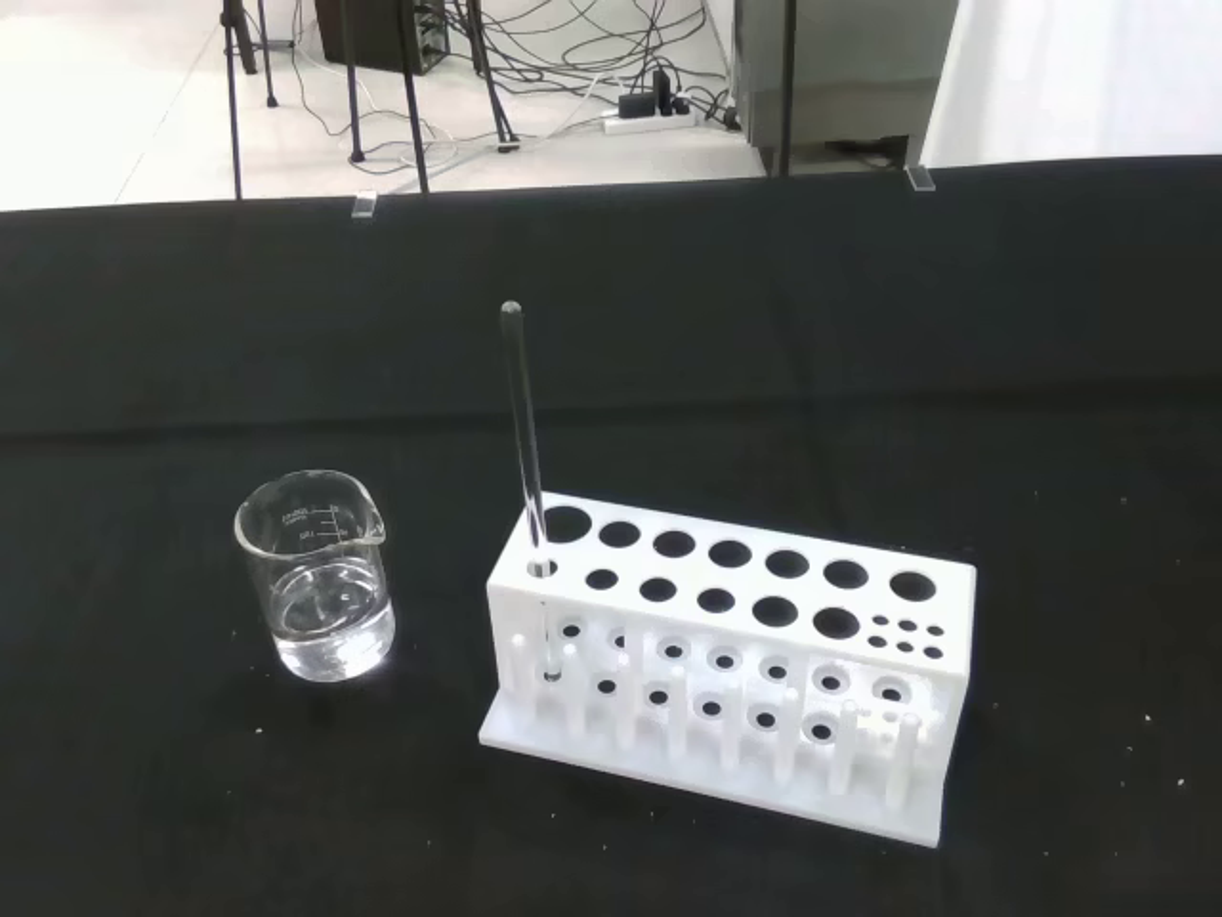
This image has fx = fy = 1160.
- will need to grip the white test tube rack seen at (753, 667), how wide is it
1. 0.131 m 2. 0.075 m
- 1
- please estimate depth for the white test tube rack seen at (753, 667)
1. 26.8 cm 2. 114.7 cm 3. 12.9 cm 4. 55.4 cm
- 4
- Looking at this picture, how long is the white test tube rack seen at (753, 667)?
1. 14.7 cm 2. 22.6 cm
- 2
